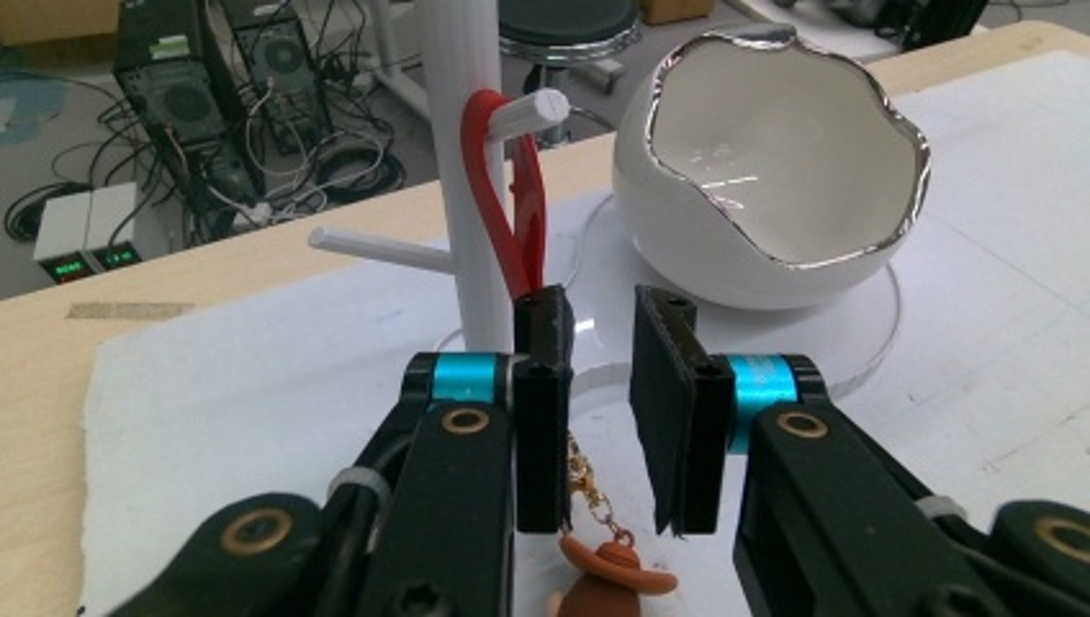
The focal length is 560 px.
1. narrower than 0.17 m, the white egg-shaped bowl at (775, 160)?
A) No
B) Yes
B
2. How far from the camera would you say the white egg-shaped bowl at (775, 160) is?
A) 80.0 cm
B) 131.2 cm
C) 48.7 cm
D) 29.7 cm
D
